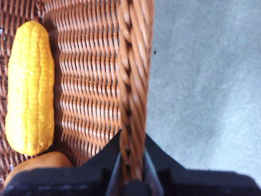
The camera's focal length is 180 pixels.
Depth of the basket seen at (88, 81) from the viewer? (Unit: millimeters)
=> ~186 mm
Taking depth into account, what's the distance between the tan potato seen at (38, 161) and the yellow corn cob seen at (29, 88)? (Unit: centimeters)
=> ~8 cm
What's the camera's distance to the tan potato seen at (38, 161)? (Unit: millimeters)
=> ~198 mm
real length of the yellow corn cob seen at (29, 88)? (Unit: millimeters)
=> ~142 mm
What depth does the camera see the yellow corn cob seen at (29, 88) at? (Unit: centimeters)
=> ~19 cm
